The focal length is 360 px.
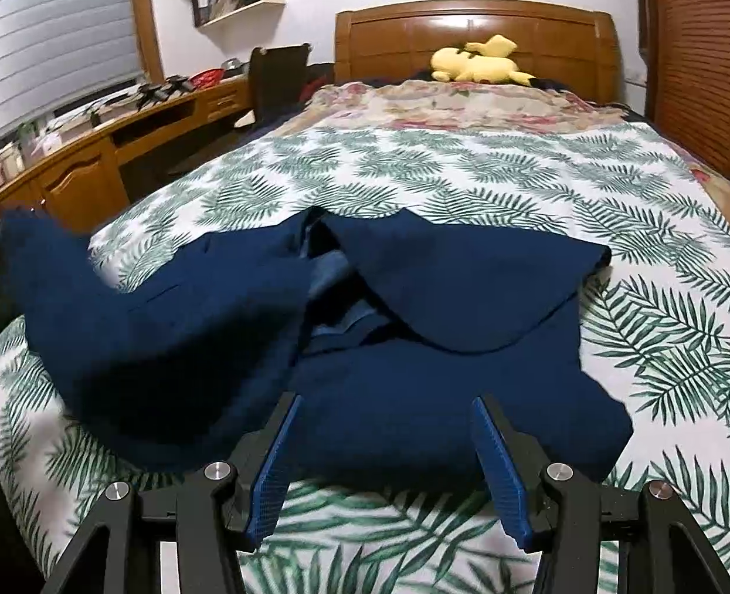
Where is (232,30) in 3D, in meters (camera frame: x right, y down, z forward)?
(-0.854, -1.637, 1.723)

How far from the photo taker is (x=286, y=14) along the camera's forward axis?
62.96 inches

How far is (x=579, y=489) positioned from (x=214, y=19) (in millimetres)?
2390

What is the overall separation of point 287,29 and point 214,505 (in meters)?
2.280

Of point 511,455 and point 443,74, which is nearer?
point 511,455

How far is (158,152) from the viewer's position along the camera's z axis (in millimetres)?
1366

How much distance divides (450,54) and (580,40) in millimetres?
648

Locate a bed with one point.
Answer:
(685, 378)

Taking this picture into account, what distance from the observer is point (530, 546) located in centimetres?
5.8

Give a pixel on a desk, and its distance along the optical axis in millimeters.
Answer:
(98,155), 1028 millimeters

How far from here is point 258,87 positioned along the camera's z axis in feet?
4.104

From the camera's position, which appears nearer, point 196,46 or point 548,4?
point 548,4

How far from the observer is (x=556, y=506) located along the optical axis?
63 millimetres

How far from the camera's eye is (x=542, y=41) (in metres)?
1.251

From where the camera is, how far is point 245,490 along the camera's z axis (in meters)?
0.072

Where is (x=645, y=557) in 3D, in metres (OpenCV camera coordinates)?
(0.055, 0.053, 0.043)

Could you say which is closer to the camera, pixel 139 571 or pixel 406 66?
pixel 139 571

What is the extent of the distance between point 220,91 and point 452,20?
1.189m

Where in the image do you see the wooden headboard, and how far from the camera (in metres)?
(556, 34), 1.210 metres

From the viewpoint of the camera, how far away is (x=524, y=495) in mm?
67
